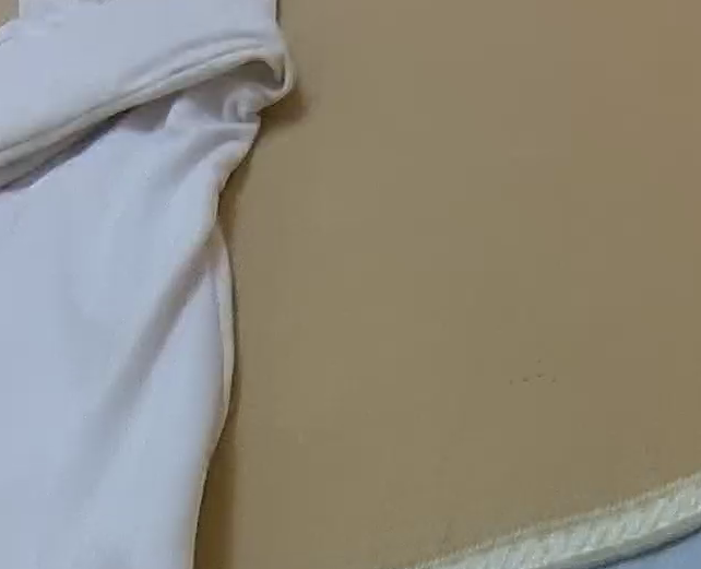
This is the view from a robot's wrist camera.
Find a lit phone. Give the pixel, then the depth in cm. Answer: No lit phone in view, so I can't say.
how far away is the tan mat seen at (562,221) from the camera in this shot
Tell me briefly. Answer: Depth: 29.1 cm.
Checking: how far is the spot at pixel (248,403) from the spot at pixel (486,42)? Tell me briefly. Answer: Best guess: 21.9 cm.
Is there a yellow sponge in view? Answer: No
